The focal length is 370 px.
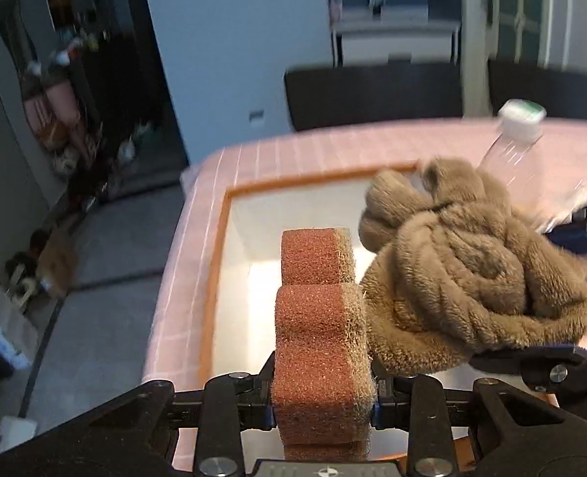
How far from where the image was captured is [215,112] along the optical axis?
1.961 m

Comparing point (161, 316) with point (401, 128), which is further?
point (401, 128)

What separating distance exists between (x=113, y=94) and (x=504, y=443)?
3323mm

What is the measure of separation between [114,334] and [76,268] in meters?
0.630

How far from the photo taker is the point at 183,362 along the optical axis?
364 mm

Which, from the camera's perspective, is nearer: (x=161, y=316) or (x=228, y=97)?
(x=161, y=316)

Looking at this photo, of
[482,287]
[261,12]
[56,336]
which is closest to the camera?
[482,287]

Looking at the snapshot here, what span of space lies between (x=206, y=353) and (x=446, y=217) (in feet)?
0.597

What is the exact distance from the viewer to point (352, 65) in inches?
29.51

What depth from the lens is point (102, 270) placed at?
1.711m

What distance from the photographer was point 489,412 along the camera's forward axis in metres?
0.070

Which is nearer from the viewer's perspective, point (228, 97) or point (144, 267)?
point (144, 267)

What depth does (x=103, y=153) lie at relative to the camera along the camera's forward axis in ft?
8.442

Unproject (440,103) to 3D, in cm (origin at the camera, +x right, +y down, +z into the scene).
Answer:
(32.6, -31.8, 75.6)

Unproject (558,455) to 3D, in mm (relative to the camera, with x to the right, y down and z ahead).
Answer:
(50, 41, 47)

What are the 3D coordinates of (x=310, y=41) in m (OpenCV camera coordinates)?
(0.063, -1.043, 1.735)

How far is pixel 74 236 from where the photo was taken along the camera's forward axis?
2.028m

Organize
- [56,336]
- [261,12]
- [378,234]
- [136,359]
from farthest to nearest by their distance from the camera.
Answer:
[261,12]
[56,336]
[136,359]
[378,234]

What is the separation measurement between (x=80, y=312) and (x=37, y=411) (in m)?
0.527

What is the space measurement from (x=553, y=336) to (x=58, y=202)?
2.845 meters

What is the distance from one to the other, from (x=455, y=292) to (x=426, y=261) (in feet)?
0.062

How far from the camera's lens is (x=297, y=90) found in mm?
753

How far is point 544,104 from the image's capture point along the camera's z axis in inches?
29.38
